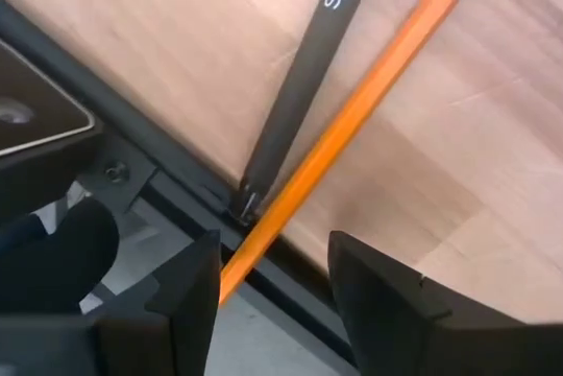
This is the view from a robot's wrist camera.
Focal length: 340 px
Aligning the claw with the black frame bar at (171,158) in the end effector's frame takes 3.3 centimeters left and 2.6 centimeters up.
The forward distance from the fingertips along the gripper's pointing direction to the black frame bar at (171,158) is 0.8 centimeters.
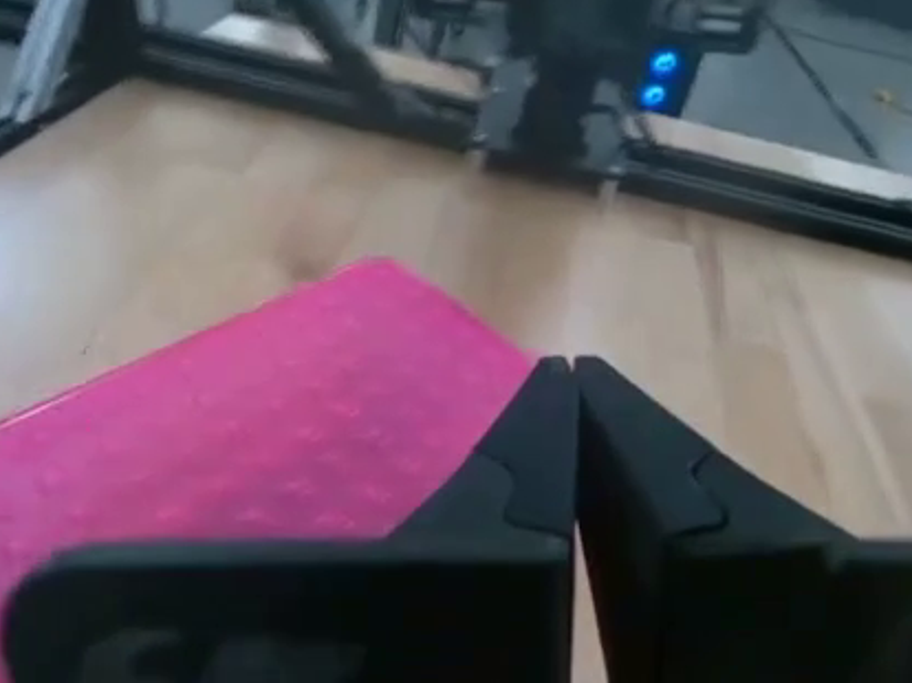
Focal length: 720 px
Aligning the claw with the pink lid at (223,439) in the end effector's frame takes 10.6 centimeters left and 7.8 centimeters down.
The forward distance from the fingertips along the gripper's pointing direction to the pink lid at (223,439) is 11.1 centimeters.
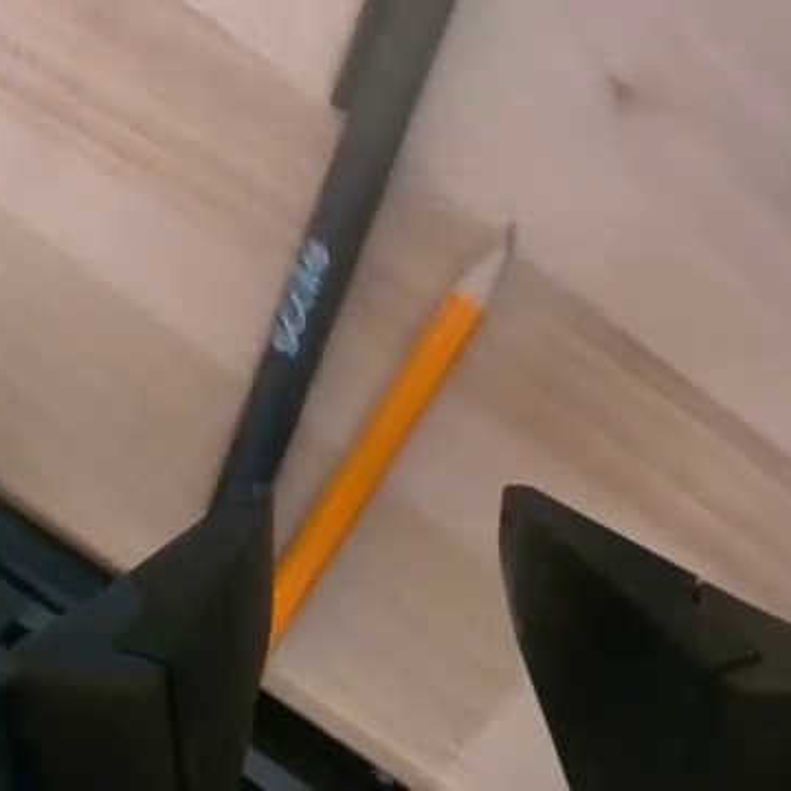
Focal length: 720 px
Aligning the claw with the black pen at (313,286) in the end effector's frame takes 1.2 centimeters left and 3.1 centimeters up.
The forward distance from the fingertips along the gripper's pointing direction to the orange pencil at (376,449) is 1.4 centimeters.
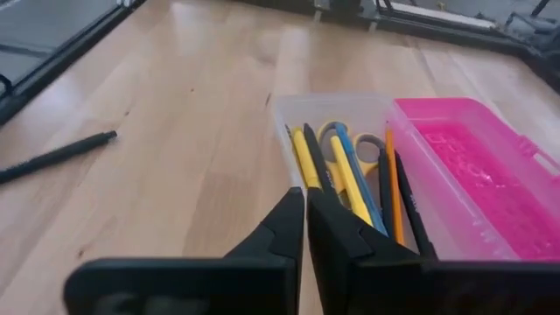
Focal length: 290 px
The forward distance from the fingertips along the gripper's pointing direction to the yellow-handled scissors at (331,132) is 19.5 centimeters.
